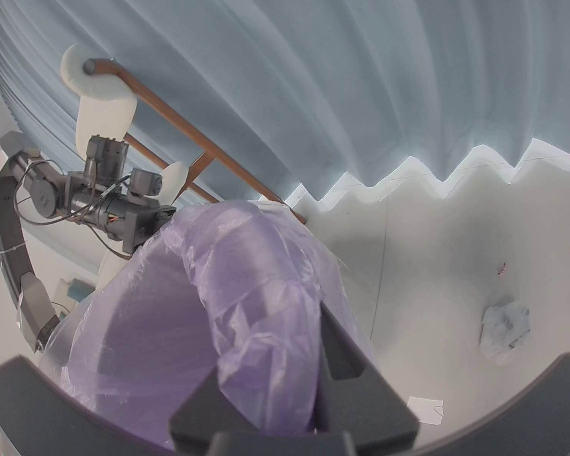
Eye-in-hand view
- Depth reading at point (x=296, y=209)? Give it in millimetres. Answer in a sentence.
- It's about 764mm away.
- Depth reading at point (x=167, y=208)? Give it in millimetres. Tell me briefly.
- Around 258mm.
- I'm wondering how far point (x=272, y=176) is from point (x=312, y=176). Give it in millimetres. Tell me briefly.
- Roughly 172mm.
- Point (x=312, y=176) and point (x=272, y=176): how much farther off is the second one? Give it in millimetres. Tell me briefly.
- 102mm.
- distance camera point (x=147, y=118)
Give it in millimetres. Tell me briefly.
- 535mm, roughly.
